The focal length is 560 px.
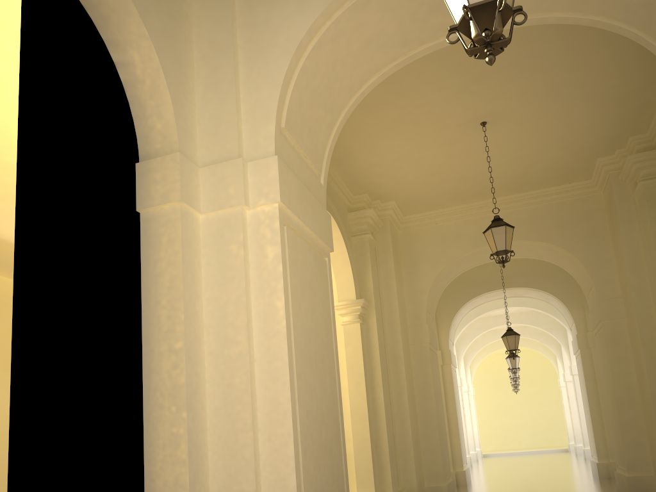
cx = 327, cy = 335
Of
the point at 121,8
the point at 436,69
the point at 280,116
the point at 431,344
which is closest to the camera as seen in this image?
the point at 121,8

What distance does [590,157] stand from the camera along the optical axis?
36.0ft

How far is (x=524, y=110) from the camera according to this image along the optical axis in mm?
9151

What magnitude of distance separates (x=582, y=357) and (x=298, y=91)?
13.2 meters

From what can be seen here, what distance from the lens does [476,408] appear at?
1489 inches

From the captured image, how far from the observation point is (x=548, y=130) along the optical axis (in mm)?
9825

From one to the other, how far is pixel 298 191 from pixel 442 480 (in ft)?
28.6

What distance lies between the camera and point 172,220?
463cm

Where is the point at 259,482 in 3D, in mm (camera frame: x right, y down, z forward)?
(-538, 1162, 4428)

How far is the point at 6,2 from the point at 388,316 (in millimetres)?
8299

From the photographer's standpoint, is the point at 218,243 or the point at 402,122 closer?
the point at 218,243

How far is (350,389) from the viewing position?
36.0 feet

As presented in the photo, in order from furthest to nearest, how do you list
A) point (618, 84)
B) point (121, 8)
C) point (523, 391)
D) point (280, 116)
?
point (523, 391) → point (618, 84) → point (280, 116) → point (121, 8)

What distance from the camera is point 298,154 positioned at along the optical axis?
5511 millimetres

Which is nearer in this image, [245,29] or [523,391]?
[245,29]

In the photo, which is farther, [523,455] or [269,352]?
[523,455]

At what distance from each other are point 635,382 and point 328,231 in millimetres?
8382

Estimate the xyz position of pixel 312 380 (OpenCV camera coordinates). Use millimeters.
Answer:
(-140, 405, 5017)

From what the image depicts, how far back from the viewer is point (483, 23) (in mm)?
2813

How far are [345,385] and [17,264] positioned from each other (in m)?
8.29

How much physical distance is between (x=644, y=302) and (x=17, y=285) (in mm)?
10578

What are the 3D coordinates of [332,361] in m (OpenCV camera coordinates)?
(0.04, 0.26, 5.65)

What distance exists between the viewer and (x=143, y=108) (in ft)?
15.7
